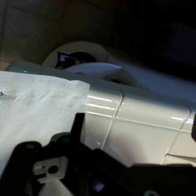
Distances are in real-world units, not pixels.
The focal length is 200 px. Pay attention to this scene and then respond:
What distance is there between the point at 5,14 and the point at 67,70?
0.69 meters

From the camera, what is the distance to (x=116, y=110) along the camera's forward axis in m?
0.38

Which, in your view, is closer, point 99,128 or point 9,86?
point 9,86

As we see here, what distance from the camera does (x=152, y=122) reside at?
402mm

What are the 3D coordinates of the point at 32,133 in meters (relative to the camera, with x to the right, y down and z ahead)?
(-0.117, 0.064, 0.361)

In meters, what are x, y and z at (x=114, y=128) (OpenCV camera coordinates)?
(0.034, 0.059, 0.393)

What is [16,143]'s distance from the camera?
1.188 feet

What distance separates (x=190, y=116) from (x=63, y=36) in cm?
95.5

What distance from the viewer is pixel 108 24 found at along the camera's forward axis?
120.1 cm

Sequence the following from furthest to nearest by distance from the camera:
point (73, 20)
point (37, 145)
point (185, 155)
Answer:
point (73, 20) → point (185, 155) → point (37, 145)

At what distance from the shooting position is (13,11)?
3.599 ft

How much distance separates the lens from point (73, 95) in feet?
1.13

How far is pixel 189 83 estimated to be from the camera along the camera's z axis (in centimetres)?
77.9

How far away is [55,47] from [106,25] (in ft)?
1.10

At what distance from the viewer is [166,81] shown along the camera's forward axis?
0.67 m

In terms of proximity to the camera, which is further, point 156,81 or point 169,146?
point 156,81

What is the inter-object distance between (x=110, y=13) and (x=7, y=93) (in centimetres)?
101.1

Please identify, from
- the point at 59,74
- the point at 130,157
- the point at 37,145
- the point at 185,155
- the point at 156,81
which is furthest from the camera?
the point at 156,81

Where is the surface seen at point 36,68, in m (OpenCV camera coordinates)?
(-0.108, -0.052, 0.354)

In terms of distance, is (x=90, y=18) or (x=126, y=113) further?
(x=90, y=18)

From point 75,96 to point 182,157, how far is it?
0.30m

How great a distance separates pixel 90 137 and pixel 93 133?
1.3 centimetres

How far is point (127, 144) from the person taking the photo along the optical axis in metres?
0.42
